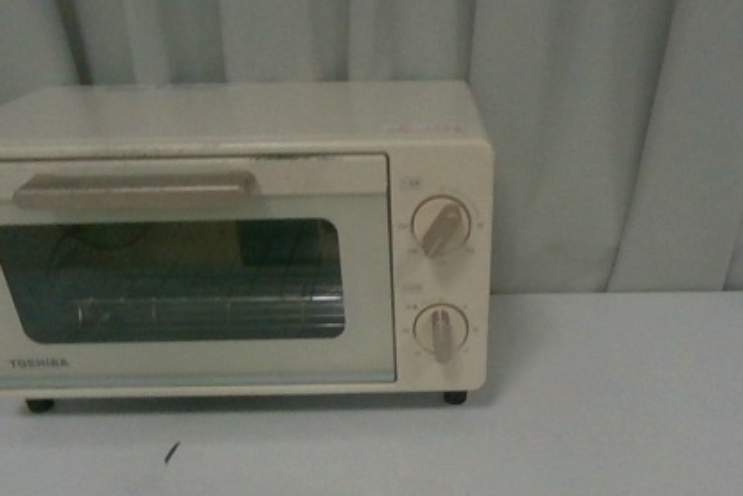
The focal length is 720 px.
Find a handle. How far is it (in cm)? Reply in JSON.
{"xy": [49, 191], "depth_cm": 42.0}
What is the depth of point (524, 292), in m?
0.714
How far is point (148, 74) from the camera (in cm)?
57.8
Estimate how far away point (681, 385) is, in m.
0.598
